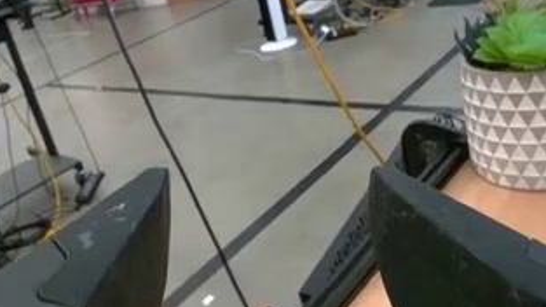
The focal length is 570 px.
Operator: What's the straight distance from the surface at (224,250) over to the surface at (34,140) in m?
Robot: 1.41
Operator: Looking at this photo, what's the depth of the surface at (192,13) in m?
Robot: 5.77
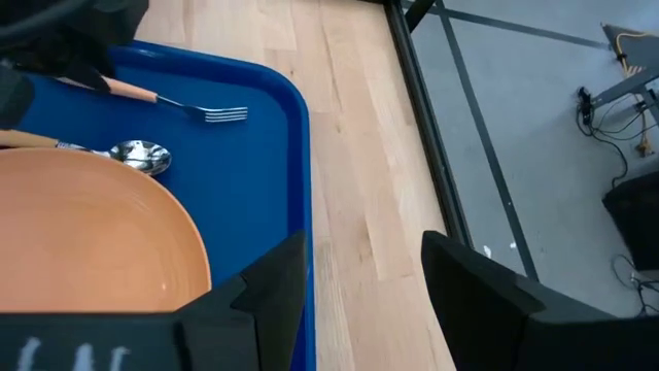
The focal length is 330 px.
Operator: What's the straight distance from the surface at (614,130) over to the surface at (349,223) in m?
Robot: 2.74
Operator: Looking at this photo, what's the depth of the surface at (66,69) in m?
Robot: 0.24
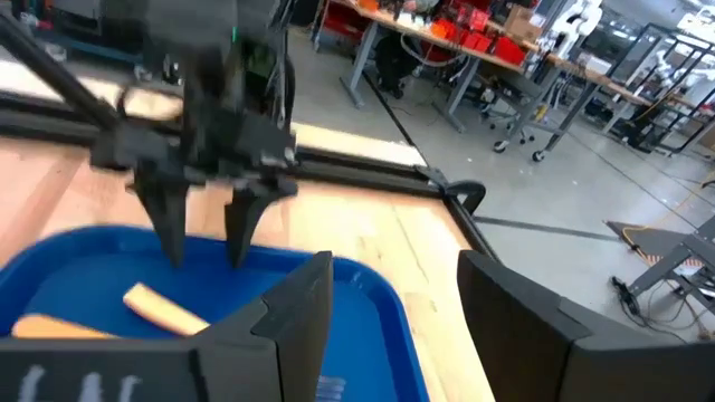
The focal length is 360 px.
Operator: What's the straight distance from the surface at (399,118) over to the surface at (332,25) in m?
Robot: 1.49
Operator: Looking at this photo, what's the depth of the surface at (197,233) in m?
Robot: 0.40
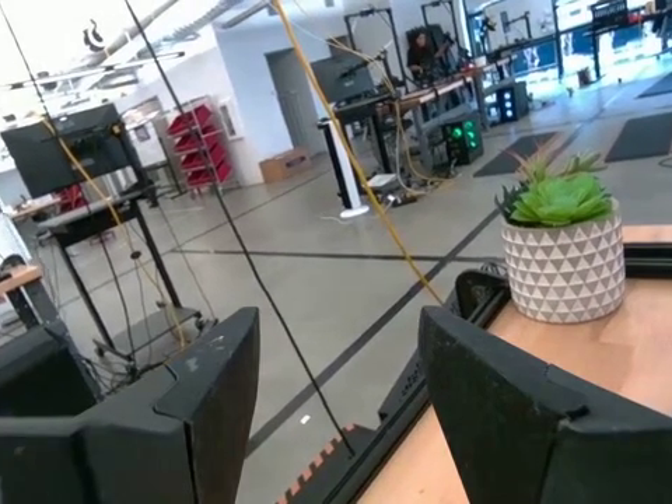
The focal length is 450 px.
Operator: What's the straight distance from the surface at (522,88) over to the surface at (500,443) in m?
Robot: 5.86
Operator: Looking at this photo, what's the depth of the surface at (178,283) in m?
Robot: 3.73
